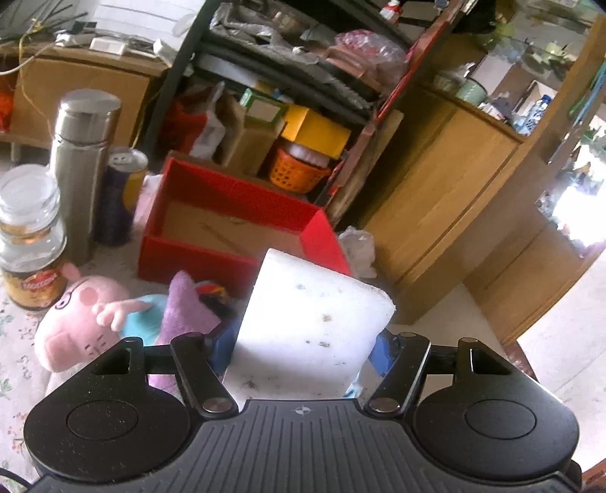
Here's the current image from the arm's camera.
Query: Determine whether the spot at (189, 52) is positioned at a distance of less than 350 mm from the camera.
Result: no
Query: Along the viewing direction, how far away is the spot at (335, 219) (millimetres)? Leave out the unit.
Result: 971
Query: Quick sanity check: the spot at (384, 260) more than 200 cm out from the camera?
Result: no
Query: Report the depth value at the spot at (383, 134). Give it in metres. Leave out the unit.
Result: 0.784
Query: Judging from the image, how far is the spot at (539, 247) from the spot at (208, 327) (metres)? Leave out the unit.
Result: 2.023
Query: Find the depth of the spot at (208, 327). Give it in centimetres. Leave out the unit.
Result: 22.8
